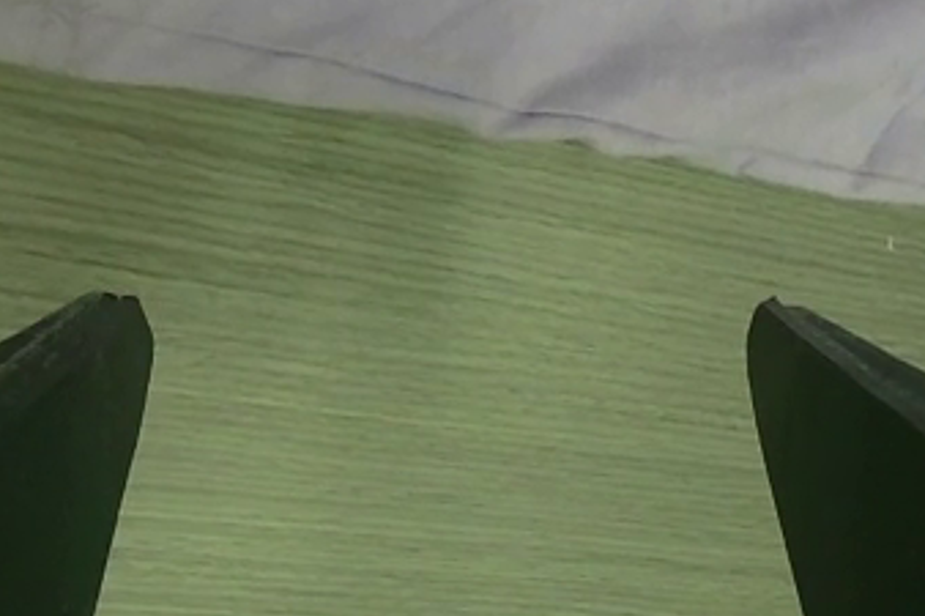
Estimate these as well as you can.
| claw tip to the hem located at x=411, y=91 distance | 5 inches. |
